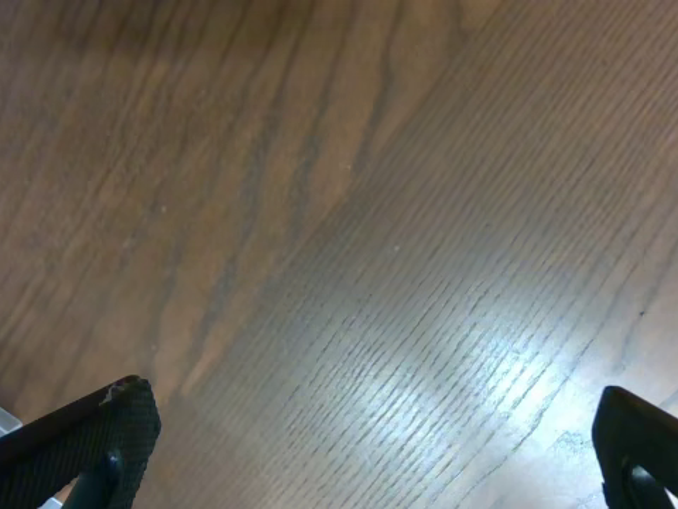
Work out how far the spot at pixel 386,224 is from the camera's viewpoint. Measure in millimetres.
Its depth is about 218 mm.
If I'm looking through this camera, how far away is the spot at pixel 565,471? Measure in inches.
About 10.0 in.
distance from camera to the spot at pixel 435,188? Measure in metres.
The depth is 0.213 m.
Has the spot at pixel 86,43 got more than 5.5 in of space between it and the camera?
yes
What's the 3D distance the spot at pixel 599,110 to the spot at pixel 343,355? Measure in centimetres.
Close to 17.0 cm.
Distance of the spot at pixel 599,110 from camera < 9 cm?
no
